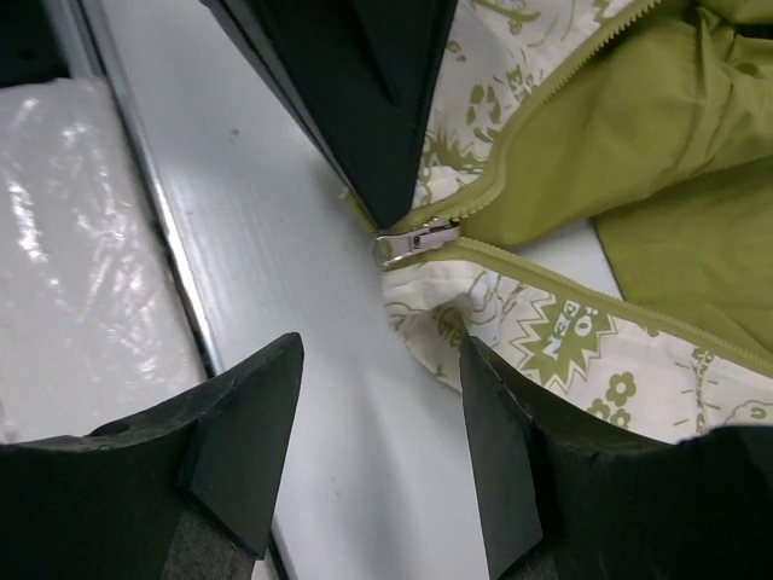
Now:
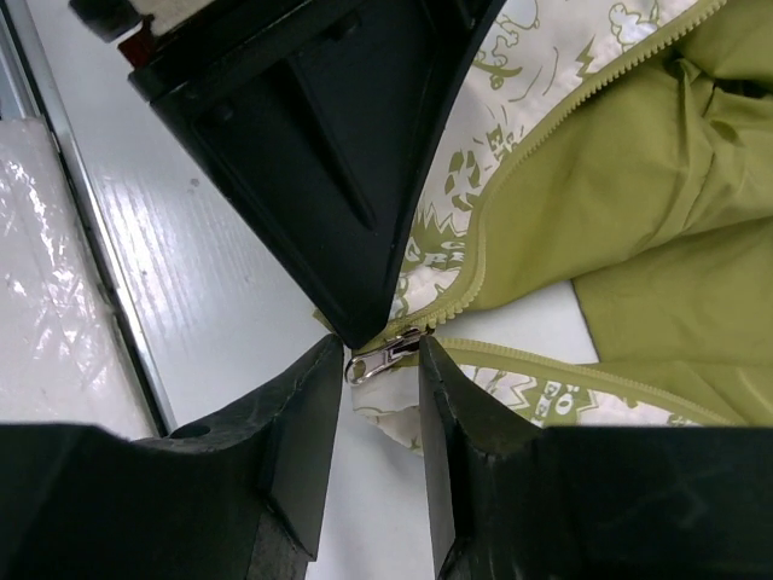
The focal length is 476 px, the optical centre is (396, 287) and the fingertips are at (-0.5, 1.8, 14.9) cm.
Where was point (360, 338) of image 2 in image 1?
[386, 214]
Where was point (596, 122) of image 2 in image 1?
[614, 69]
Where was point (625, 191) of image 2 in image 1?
[643, 127]
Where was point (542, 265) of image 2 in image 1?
[563, 202]
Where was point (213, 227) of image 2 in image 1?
[251, 174]
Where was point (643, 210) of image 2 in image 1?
[662, 144]
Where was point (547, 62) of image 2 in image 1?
[564, 7]
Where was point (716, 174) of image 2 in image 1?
[736, 103]
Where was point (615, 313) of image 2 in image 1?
[640, 257]
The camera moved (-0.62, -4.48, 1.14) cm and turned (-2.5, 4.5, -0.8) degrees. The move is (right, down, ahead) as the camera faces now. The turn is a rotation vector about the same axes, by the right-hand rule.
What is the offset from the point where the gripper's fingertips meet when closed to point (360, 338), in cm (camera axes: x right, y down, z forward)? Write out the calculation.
Match in image 1: (386, 214)
Lens distortion: small
Without the rotation = (386, 214) rotated by (2.5, -4.5, 0.8) degrees = (349, 192)
Parallax in y = 192 - 338 = -146 px
Pixels from centre = 192 - 287 = -95 px
Depth = (focal length * move down - pixels from centre * move ahead) / parallax = (476 * (-4.48) - (-95) * 1.14) / (-146) = (-2132.48 - (-108.3)) / (-146) = -2024.18 / (-146) = 13.9 cm
Right of the camera = (x - centre x) * depth / focal length = (360 - 396) * 13.9 / 476 = -1.1 cm
Down from the camera = (y - centre y) * depth / focal length = (338 - 287) * 13.9 / 476 = 1.5 cm
From the fingertips = (right, down, depth) - fingertips = (-1.1, 1.5, 13.9) - (-0.5, 1.8, 14.9) = (-0.6, -0.3, -1.0) cm
Would the fingertips close on that exact spot? maybe
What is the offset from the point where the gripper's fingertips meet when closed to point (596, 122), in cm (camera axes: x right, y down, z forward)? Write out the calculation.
Match in image 1: (614, 69)
Lens distortion: small
Without the rotation = (614, 69) rotated by (2.5, -4.5, 0.8) degrees = (577, 54)
Parallax in y = 54 - 122 = -68 px
Pixels from centre = 54 - 287 = -233 px
Depth = (focal length * move down - pixels from centre * move ahead) / parallax = (476 * (-4.48) - (-233) * 1.14) / (-68) = (-2132.48 - (-265.62)) / (-68) = -1866.86 / (-68) = 27.5 cm
Right of the camera = (x - centre x) * depth / focal length = (596 - 396) * 27.5 / 476 = 11.6 cm
Down from the camera = (y - centre y) * depth / focal length = (122 - 287) * 27.5 / 476 = -9.5 cm
From the fingertips = (right, down, depth) - fingertips = (11.6, -9.5, 27.5) - (-0.5, 1.8, 14.9) = (12.1, -11.3, 12.6) cm
Would the fingertips close on that exact spot? no
